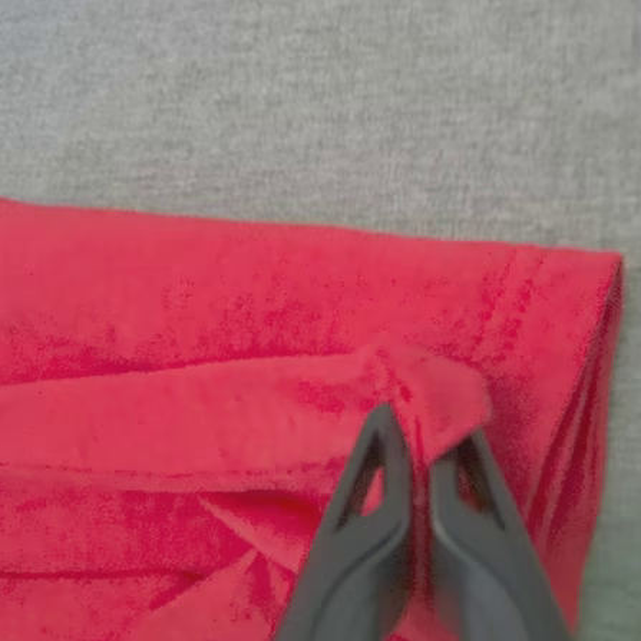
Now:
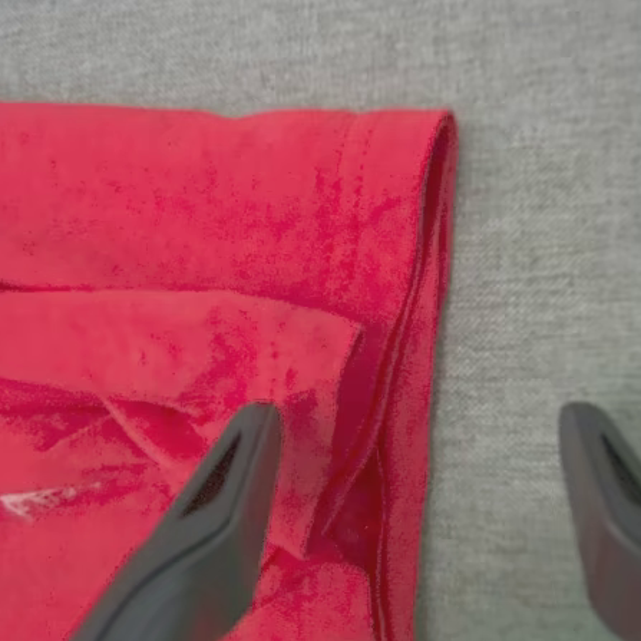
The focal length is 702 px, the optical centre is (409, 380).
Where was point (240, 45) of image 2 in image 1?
[385, 221]
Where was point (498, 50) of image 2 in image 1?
out of view
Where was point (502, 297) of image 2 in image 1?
out of view
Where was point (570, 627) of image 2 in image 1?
out of view
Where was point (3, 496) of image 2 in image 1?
out of view
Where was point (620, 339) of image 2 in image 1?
out of view
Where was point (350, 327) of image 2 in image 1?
moved
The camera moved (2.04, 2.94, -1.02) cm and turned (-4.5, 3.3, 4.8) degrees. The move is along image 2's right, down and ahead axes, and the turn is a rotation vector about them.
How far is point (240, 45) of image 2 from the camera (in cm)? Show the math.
In image 1: (385, 221)
Lens distortion: small
Without the rotation = (385, 221) rotated by (4.5, -3.3, -4.8) degrees = (328, 165)
Shift in y = 165 - 45 = 120 px
Pixels from centre = 165 - 380 = -215 px
Depth = (focal length · move down - pixels from centre · move ahead) / shift = (702 · 2.94 - (-215) · (-1.02)) / 120 = (2063.88 - 219.3) / 120 = 1844.58 / 120 = 15.4 cm
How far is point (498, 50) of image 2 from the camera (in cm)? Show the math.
In image 1: out of view, so can't triangulate
Depth ≈ 13.7 cm
